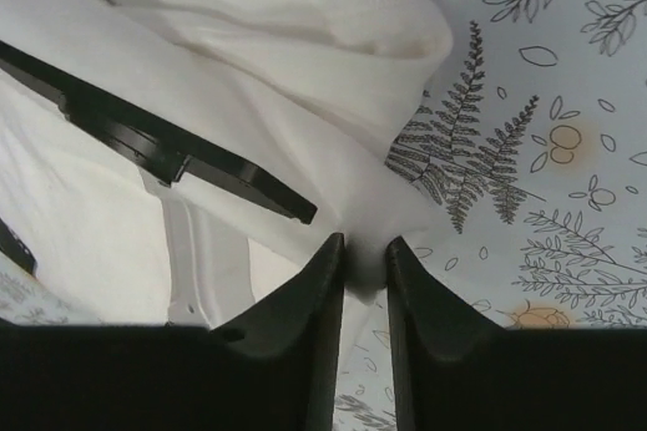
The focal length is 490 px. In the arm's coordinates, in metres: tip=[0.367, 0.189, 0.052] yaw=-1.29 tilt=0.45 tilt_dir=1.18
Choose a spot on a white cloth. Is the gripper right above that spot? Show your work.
White cloth: pixel (323, 50)
Where the gripper would land: (377, 221)
Error right in the image ≈ -0.023 m
Error up in the image ≈ 0.049 m
Image right, in the arm's axes = (cos(yaw), sin(yaw)) = (cos(-1.29), sin(-1.29)) = (0.277, -0.961)
Image up, in the arm's axes = (-sin(yaw), cos(yaw)) = (0.961, 0.277)
Move = error right · image right + error up · image up = -0.023 · (0.277, -0.961) + 0.049 · (0.961, 0.277) = (0.041, 0.036) m
Goal = tip + move = (0.367, 0.189) + (0.041, 0.036) = (0.408, 0.225) m
Length of the move = √(0.041² + 0.036²) = 0.055 m
Lined up (within 0.02 m)? 0.055 ≥ 0.02, so no
